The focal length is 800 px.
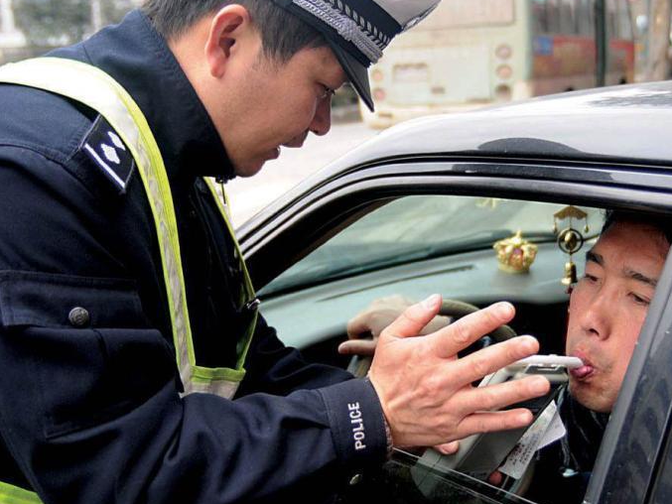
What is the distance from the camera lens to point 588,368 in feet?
4.38

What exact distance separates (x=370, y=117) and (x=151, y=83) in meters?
11.8

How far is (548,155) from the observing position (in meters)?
1.09

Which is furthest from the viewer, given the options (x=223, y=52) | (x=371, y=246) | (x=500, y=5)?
(x=500, y=5)

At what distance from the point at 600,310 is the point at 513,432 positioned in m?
0.26

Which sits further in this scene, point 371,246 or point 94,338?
point 371,246

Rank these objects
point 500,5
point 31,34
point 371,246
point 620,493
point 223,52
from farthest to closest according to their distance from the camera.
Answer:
point 31,34
point 500,5
point 371,246
point 223,52
point 620,493

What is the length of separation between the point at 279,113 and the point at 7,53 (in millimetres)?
41938

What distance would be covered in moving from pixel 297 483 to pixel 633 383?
0.46 m

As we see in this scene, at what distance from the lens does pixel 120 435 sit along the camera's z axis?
1002 mm

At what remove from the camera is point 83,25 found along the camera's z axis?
34377 mm

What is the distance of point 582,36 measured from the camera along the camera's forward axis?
452 inches

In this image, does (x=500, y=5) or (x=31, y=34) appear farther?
(x=31, y=34)

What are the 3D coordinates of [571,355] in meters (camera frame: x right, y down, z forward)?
(0.41, 0.18, 1.39)

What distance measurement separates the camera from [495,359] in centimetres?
103

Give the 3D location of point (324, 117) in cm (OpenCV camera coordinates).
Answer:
(-2, -24, 142)

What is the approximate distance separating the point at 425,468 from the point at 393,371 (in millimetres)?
298

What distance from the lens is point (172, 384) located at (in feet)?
3.56

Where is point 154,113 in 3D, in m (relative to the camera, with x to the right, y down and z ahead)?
(-0.28, -0.22, 1.27)

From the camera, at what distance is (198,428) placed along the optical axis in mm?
1055

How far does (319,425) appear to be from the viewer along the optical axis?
109 cm

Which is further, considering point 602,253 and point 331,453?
point 602,253

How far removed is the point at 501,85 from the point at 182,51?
899 centimetres
